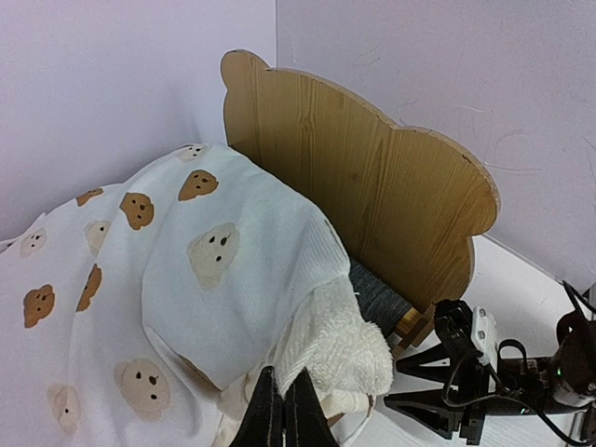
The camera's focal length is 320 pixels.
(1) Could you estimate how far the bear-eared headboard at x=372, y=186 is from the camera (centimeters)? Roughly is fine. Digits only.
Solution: 30
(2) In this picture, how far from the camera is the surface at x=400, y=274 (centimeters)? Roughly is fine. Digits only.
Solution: 32
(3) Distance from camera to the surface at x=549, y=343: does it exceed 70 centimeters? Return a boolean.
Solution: false
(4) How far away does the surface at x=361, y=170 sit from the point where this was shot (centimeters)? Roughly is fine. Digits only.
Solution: 30
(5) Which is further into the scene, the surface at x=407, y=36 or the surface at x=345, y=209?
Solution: surface at x=407, y=36
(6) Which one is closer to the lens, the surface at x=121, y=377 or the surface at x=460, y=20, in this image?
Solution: surface at x=121, y=377
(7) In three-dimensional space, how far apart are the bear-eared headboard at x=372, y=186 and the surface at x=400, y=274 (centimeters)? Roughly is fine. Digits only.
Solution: 10
